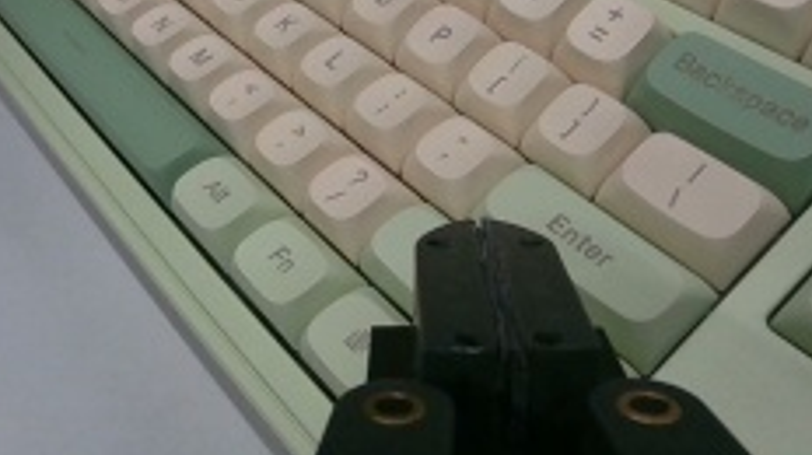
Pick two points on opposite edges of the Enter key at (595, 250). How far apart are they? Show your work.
Physical span: about 3.9 cm
Opposite edges: (517, 173), (681, 336)
Apparent span = sqrt((681 - 517)^2 + (336 - 173)^2) = 231 px
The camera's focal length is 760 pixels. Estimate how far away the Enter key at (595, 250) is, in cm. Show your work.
Distance = focal length * physical span / apparent span = 760 * 3.9 / 231 = 12.8 cm
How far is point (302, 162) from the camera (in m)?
0.149
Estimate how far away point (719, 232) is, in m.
0.119
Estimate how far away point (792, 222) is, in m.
0.125
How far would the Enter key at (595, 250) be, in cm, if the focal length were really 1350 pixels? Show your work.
Distance = focal length * physical span / apparent span = 1350 * 3.9 / 231 = 22.8 cm
